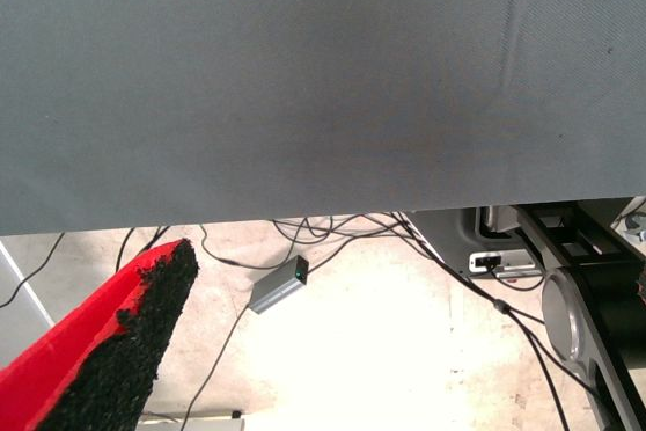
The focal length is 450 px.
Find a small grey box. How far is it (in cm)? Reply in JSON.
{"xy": [290, 277], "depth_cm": 137.1}
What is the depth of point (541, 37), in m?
0.200
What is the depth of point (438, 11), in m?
0.193
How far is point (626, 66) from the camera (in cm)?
20.8
